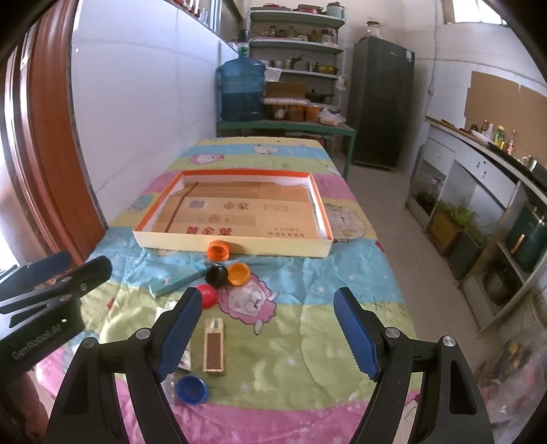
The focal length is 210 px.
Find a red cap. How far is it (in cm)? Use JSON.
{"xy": [208, 296], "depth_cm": 22.7}
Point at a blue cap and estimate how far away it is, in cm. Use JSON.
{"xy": [191, 389], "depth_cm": 15.0}
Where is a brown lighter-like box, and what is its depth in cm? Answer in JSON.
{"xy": [214, 348], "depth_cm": 17.5}
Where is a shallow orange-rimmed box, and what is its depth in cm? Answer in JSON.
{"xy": [232, 244], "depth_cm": 28.3}
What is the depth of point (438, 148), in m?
0.968
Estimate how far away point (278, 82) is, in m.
1.025
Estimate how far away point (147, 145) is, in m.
0.442
